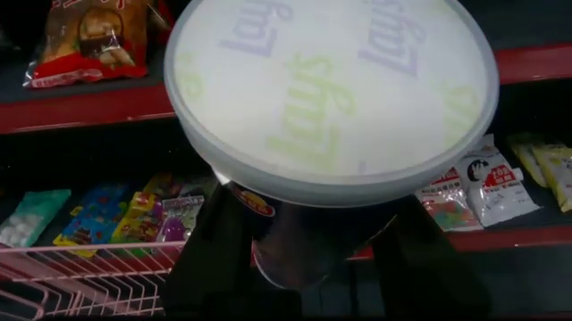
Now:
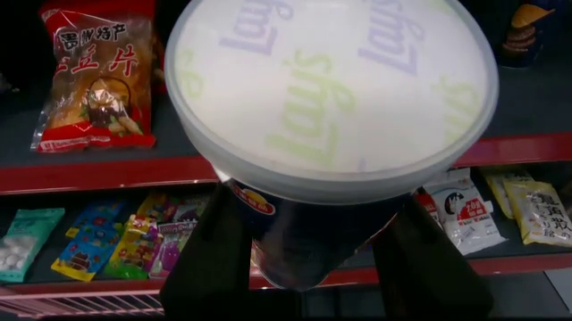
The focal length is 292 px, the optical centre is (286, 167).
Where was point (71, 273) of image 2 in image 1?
[73, 247]
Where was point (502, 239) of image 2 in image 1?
[536, 207]
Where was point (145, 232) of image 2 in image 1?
[149, 209]
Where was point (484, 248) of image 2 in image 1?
[515, 216]
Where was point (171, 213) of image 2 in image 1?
[176, 191]
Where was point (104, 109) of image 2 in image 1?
[95, 39]
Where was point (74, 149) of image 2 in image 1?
[65, 85]
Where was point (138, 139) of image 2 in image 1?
[130, 69]
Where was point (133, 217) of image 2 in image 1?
[138, 194]
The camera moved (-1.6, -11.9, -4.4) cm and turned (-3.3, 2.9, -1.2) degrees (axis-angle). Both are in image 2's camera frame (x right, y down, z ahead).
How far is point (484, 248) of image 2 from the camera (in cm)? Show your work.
Same point in image 1: (515, 216)
Lens distortion: small
With the camera's turn undone = (515, 216) rotated by (3.3, -2.9, 1.2) degrees = (489, 202)
Shift in y = 202 - 248 = -46 px
Pixels from centre = 202 - 167 = 35 px
Depth = (focal length × move down - pixels from centre × move ahead) / shift = (292 × (-11.9) - 35 × (-4.4)) / (-46) = (-3474.8 - (-154)) / (-46) = -3320.8 / (-46) = 72.2 cm
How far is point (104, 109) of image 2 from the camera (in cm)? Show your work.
Same point in image 1: (95, 39)
Lens distortion: small
With the camera's turn undone = (95, 39) rotated by (3.3, -2.9, 1.2) degrees = (70, 9)
Shift in y = 9 - 109 = -100 px
Pixels from centre = 9 - 167 = -158 px
Depth = (focal length × move down - pixels from centre × move ahead) / shift = (292 × (-11.9) - (-158) × (-4.4)) / (-100) = (-3474.8 - 695.2) / (-100) = -4170 / (-100) = 41.7 cm
